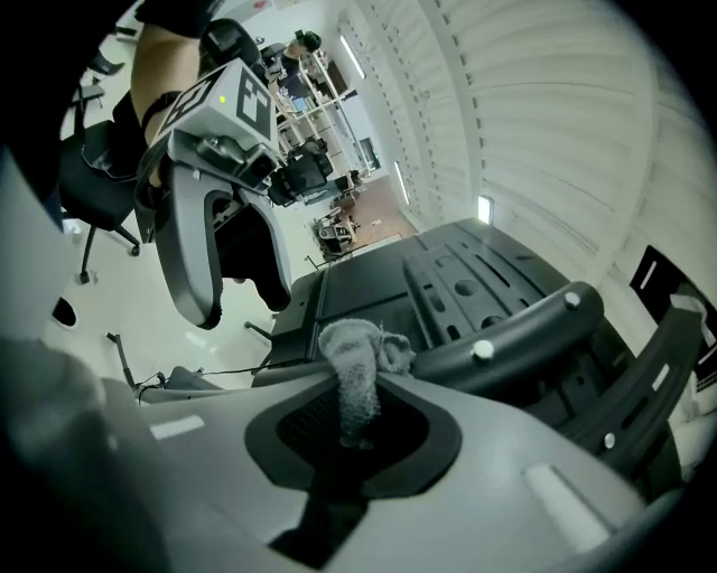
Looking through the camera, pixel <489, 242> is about 369 mm away.
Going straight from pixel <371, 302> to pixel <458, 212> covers 3198 mm.
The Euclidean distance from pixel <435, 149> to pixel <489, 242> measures 3288 mm.
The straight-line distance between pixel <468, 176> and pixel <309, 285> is 2410 mm.
